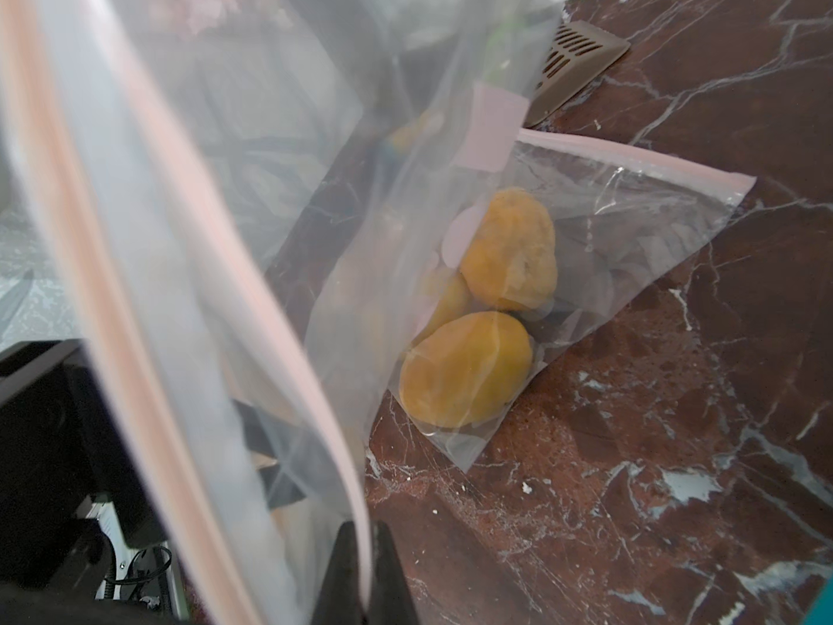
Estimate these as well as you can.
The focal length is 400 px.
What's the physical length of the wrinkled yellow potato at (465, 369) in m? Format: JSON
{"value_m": 0.088}
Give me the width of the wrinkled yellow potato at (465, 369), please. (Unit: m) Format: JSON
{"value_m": 0.062}
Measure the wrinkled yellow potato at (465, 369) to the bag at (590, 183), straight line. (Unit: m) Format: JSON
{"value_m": 0.165}
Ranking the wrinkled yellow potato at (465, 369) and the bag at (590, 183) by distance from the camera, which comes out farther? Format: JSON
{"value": "bag"}
